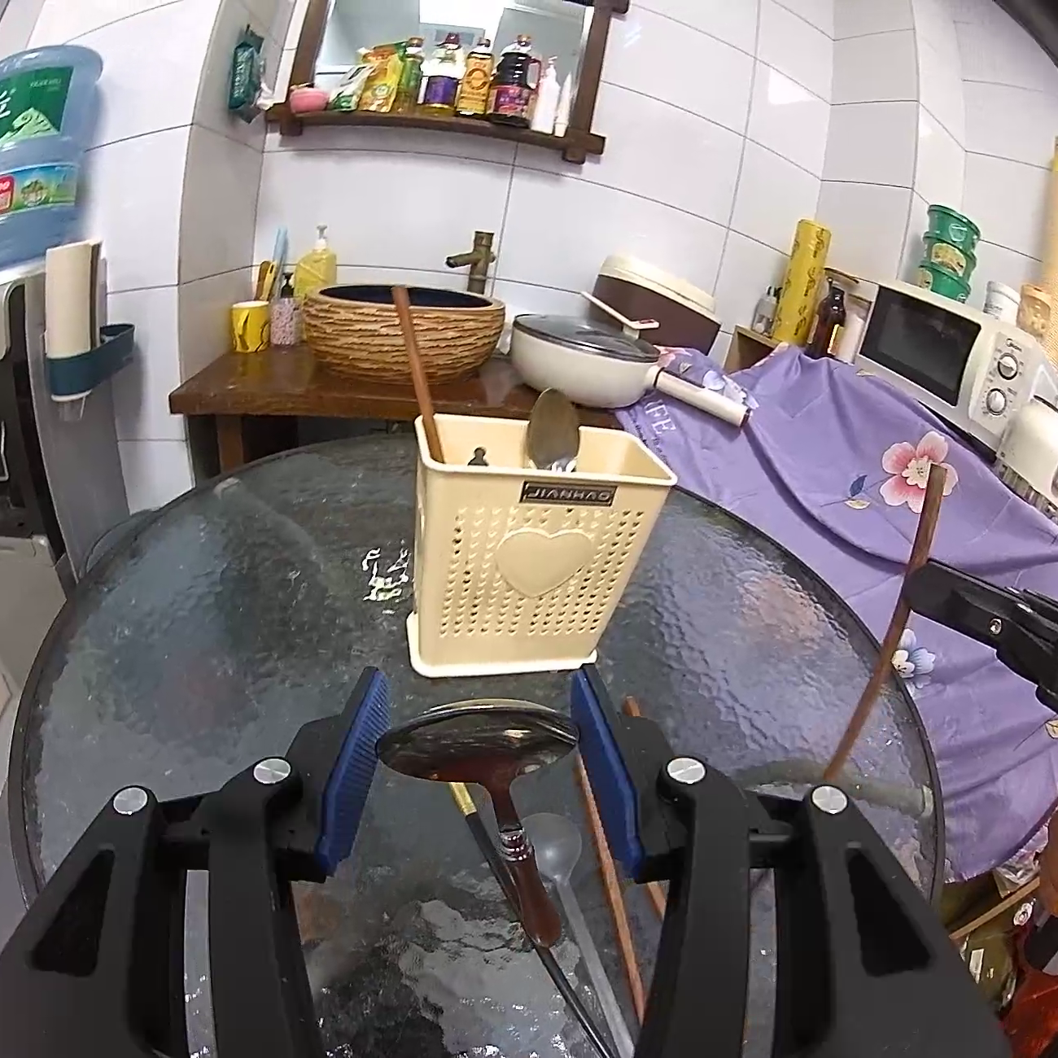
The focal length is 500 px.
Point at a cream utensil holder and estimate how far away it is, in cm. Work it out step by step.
Position in the image: (533, 562)
Edge pixels: (415, 544), (641, 553)
Apparent size = √((641 − 415)² + (553 − 544)²) = 226 px
Physical size ≈ 13.5 cm
Distance = focal length × physical size / apparent size = 500 × 13.5 / 226 = 29.9 cm
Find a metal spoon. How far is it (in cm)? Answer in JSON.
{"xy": [480, 745], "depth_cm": 10.8}
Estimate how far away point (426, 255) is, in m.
1.031
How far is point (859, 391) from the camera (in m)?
0.782
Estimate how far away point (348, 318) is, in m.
0.728
